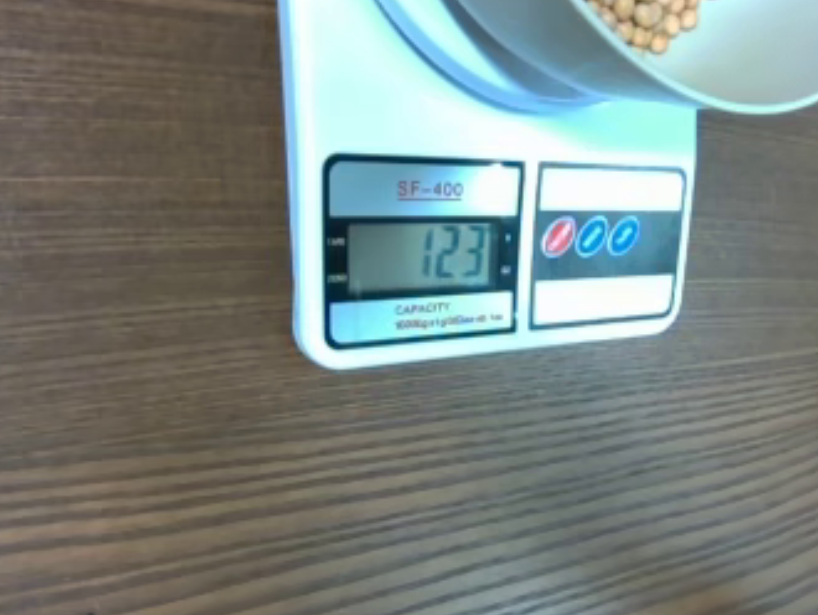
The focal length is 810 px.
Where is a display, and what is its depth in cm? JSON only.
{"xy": [407, 254], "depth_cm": 24.1}
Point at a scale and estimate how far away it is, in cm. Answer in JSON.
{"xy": [489, 187], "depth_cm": 25.1}
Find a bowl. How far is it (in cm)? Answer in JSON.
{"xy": [799, 26], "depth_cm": 23.4}
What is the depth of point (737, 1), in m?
0.253
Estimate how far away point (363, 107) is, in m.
0.222
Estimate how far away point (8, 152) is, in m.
0.198
